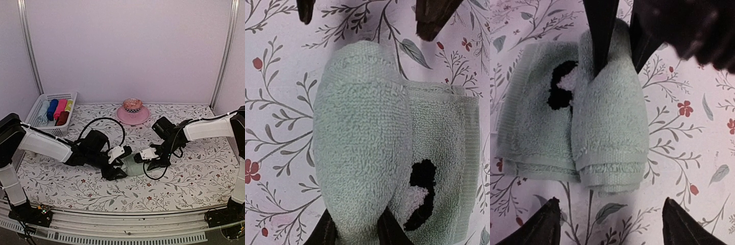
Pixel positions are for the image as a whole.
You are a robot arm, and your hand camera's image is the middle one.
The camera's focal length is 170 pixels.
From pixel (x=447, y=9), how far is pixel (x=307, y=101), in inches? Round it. approximately 4 in
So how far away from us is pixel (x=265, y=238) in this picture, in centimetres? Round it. approximately 10 cm
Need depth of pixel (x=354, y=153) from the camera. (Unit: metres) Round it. approximately 0.07 m
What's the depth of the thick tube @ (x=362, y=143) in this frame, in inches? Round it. approximately 3 in
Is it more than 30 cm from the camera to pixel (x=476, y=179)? no
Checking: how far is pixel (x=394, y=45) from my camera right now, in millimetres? approximately 125 mm
